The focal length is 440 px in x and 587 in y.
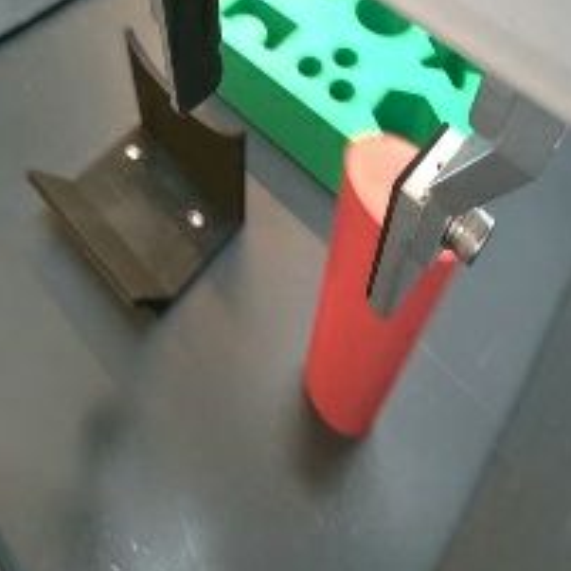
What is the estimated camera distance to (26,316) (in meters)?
0.300

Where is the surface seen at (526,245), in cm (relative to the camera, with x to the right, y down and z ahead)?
(19.0, -2.4, 35.8)

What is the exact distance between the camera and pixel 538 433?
10.70 inches

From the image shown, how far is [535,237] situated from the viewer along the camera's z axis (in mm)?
362

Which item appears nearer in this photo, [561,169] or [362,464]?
[362,464]

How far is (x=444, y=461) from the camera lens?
0.284 m

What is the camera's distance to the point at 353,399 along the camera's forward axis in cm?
24.9

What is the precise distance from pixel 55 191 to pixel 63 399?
11.0 centimetres

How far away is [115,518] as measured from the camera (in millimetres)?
254

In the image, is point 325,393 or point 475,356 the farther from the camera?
point 475,356

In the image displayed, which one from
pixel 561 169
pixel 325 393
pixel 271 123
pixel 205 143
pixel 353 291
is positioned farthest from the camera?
pixel 561 169

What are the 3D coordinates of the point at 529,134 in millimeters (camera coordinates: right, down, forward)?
(47, -22, 86)

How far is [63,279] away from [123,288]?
0.073m

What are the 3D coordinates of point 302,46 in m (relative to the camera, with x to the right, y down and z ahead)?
(0.014, -0.148, 0.360)

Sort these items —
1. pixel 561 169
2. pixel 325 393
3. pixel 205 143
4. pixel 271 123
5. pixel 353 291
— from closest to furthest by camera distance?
pixel 353 291
pixel 325 393
pixel 205 143
pixel 271 123
pixel 561 169

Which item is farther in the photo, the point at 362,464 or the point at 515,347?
the point at 515,347

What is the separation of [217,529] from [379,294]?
171 millimetres

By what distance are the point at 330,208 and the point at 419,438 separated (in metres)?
0.146

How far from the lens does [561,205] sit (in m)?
0.378

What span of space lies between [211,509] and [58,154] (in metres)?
0.255

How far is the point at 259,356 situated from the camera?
0.302 m

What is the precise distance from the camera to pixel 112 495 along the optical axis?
0.850 feet

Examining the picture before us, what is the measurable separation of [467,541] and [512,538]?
2.3 cm
